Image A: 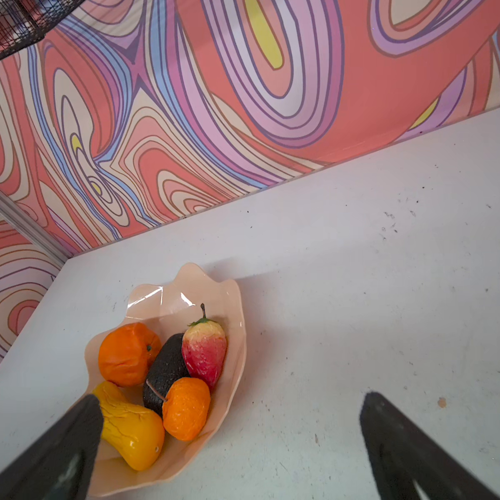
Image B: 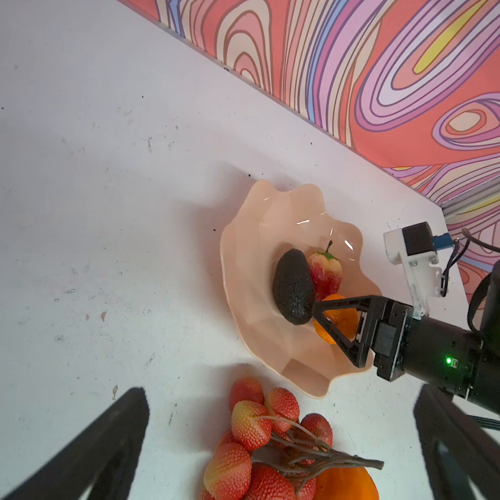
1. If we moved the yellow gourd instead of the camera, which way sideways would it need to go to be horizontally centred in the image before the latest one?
right
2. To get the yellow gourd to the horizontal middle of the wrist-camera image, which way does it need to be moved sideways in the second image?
left
